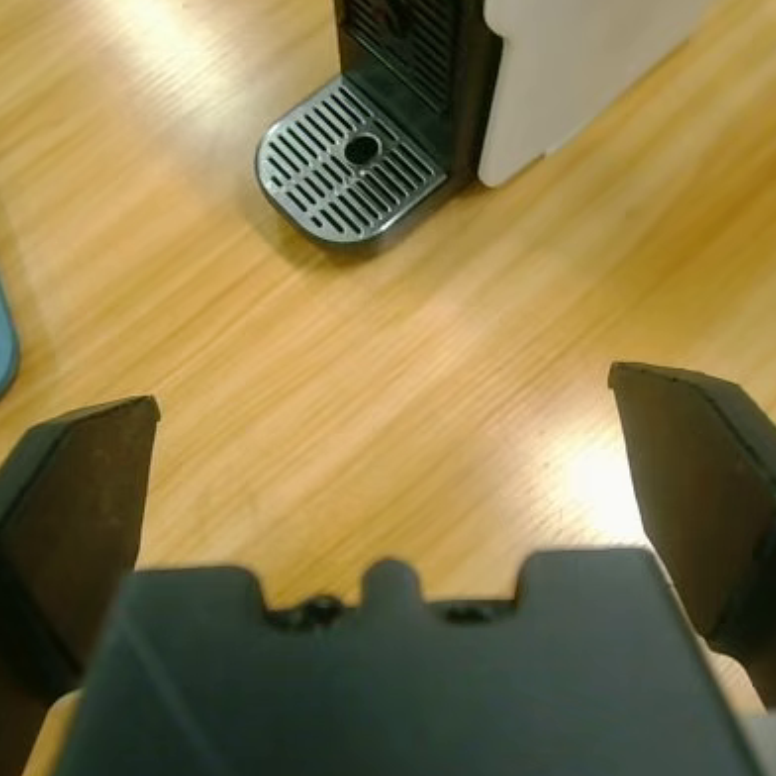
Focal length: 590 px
estimated width of the drip tray (centimetres): 7.4
the drip tray camera depth (centimetres): 29.6
